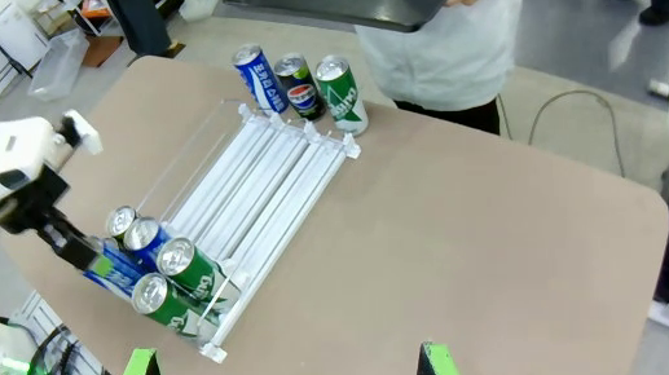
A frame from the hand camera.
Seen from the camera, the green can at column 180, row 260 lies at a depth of 543 mm.
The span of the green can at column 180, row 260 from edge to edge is 48 mm.
